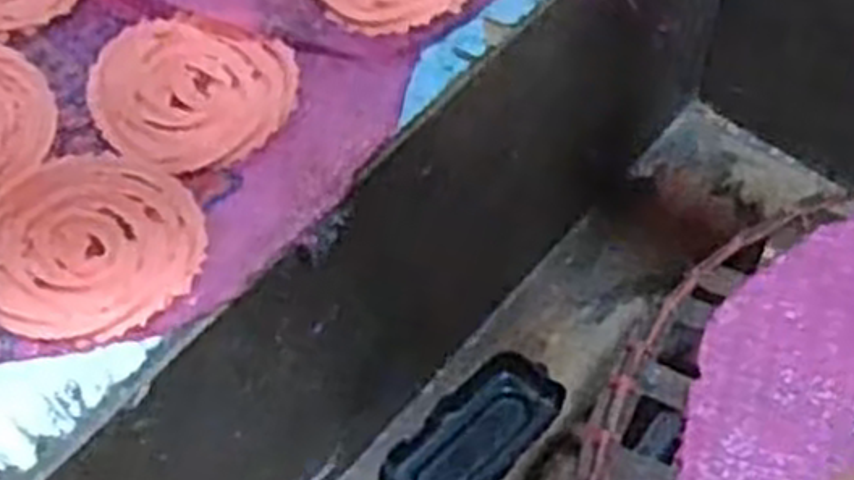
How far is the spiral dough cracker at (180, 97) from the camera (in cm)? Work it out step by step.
Edge pixels: (85, 95), (299, 95)
Real size ≈ 9.1 cm
Size in the image = 299 − 85 = 214 px
Focal length ≈ 1210 px
Distance = focal length × real size / size in the image = 1210 × 9.1 / 214 = 51.5 cm
